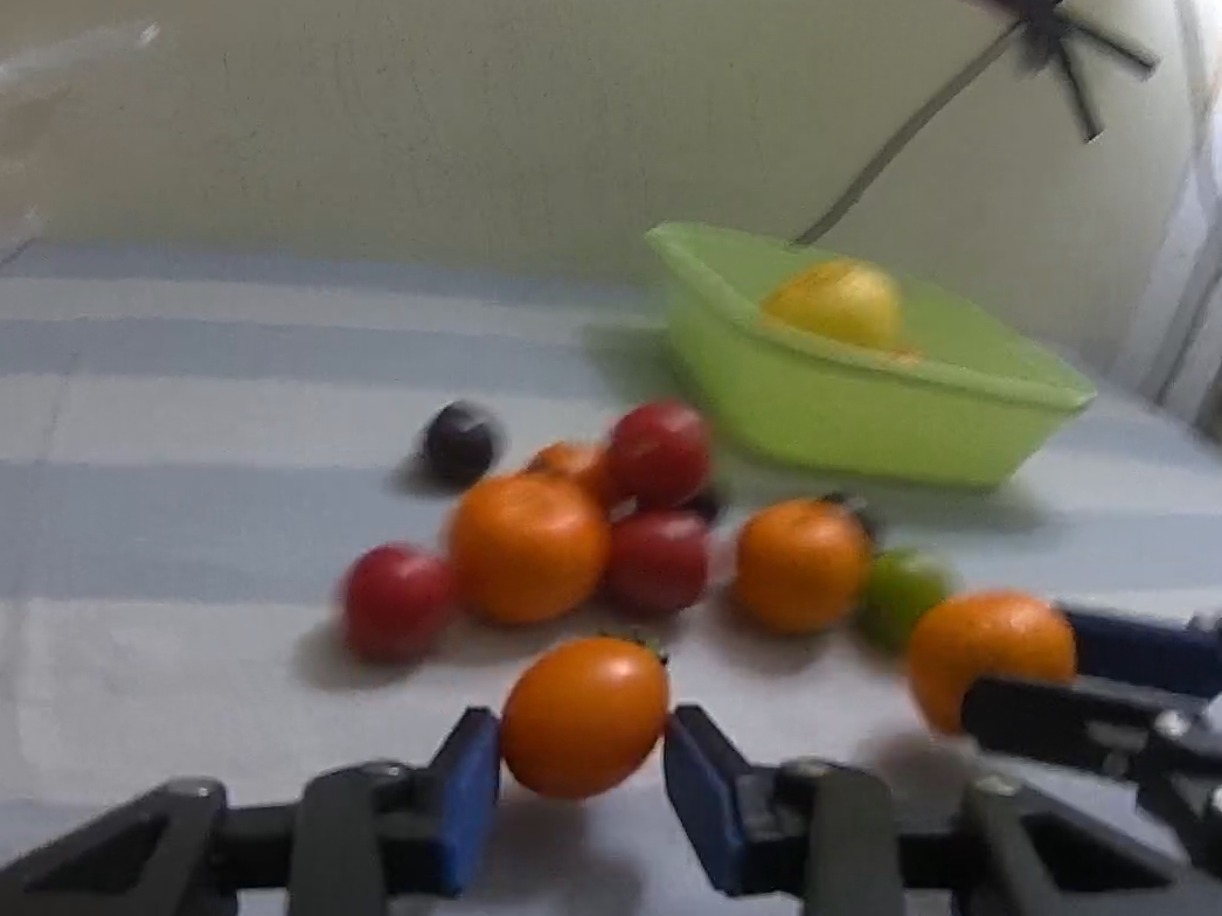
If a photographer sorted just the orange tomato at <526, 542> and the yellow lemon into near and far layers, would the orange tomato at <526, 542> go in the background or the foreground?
The foreground.

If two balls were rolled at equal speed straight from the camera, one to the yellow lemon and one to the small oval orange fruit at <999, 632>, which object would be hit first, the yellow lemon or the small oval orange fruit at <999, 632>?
The small oval orange fruit.

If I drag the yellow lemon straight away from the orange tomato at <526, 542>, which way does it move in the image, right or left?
Right.

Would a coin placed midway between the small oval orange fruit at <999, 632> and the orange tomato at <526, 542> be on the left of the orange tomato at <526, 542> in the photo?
No.

